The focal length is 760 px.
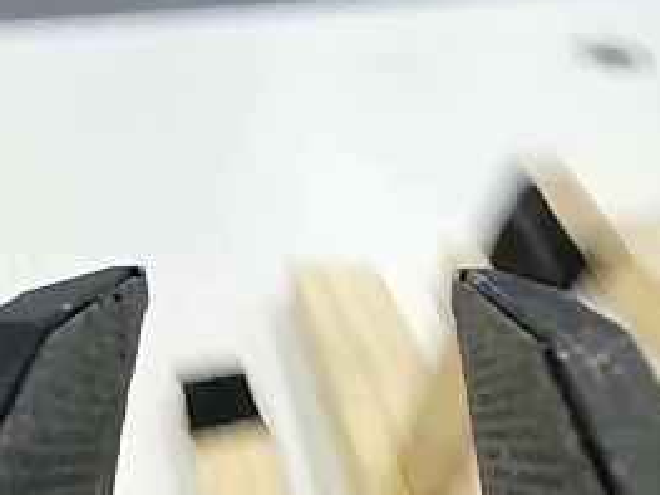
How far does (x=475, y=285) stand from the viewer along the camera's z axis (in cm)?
9.2

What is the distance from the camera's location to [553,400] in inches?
2.67

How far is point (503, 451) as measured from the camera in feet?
0.269

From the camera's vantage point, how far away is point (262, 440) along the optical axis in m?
0.244

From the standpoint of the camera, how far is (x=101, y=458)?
8.5 centimetres

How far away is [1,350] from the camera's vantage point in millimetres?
70

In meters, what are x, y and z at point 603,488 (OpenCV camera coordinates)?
(0.021, 0.019, 0.059)

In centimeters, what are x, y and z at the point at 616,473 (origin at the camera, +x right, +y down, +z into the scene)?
(2.2, 1.7, 5.9)

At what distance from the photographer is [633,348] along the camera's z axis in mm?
72

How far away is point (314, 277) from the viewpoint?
1.012 feet

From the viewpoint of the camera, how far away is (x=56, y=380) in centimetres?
7.2
